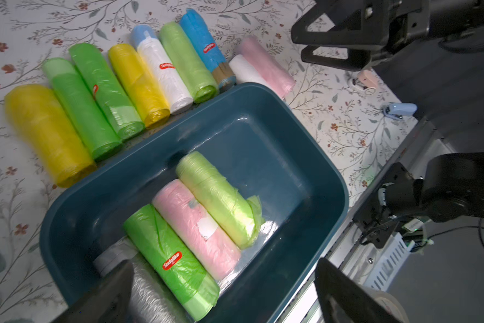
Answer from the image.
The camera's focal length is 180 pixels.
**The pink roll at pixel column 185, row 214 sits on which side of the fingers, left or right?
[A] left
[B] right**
A

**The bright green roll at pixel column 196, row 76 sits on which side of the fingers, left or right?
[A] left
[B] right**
A

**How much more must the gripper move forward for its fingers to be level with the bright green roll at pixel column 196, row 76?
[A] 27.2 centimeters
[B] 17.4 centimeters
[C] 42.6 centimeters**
A

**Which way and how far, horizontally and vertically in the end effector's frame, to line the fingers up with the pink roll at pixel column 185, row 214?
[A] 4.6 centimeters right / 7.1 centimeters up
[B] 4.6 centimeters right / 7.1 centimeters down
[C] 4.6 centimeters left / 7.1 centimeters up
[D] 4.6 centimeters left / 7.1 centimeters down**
D

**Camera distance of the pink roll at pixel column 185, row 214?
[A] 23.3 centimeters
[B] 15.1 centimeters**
A

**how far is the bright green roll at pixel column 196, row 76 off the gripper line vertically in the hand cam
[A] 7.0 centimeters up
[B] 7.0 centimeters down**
A

